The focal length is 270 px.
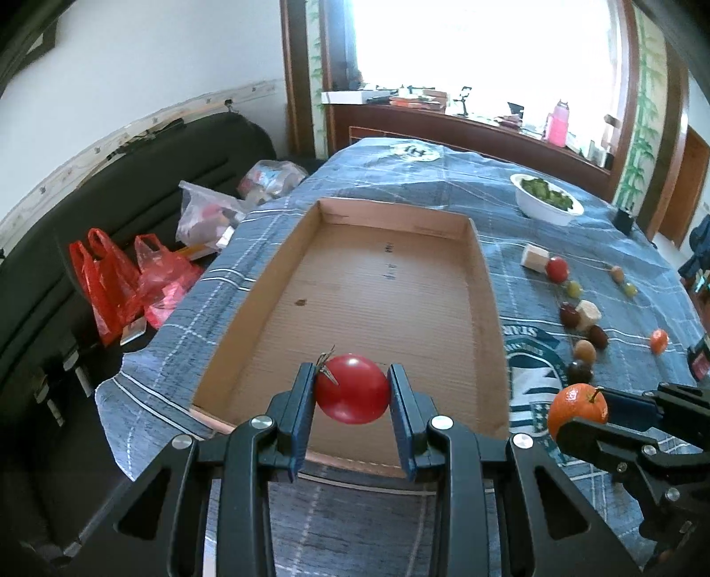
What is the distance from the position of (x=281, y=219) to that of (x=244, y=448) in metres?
0.34

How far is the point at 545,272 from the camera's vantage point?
28.7 cm

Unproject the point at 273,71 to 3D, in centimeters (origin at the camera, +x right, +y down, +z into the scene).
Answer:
(-44.6, -129.0, 109.5)

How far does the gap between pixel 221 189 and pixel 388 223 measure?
882mm

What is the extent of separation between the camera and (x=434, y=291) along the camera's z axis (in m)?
0.27

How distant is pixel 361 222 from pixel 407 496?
0.31m

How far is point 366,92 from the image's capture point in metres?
0.83

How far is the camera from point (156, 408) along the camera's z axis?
15.7cm

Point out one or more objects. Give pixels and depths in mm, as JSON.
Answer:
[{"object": "red tomato", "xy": [353, 389], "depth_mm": 100}, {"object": "empty cardboard tray", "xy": [386, 293], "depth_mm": 265}]

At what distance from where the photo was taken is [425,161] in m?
0.54

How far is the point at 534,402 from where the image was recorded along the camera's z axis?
17.9 centimetres

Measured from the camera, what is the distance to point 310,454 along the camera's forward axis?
0.429 feet

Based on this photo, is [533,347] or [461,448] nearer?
[461,448]

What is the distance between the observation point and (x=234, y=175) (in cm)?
97.5

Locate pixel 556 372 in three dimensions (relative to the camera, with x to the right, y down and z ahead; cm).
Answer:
(19.0, 6.7, 19.6)

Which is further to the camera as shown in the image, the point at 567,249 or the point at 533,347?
the point at 567,249

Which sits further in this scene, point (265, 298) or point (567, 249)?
point (567, 249)

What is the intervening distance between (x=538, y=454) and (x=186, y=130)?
127.4cm
